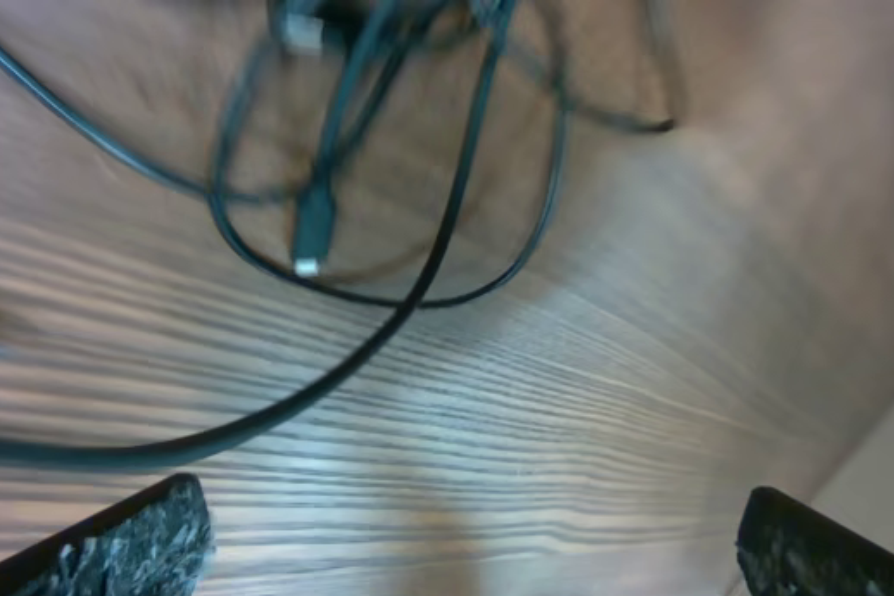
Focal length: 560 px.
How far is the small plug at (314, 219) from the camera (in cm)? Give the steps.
Actual span ≈ 3.3 cm
Endpoints: (310, 277), (317, 182)
Apparent span = √((317 - 310)² + (277 - 182)²) = 95 px
Distance from the camera = focal length × actual span / apparent span = 560 × 3.3 / 95 = 19.5 cm
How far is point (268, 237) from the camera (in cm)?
17.6
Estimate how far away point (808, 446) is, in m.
0.590
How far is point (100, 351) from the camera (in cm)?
16.8
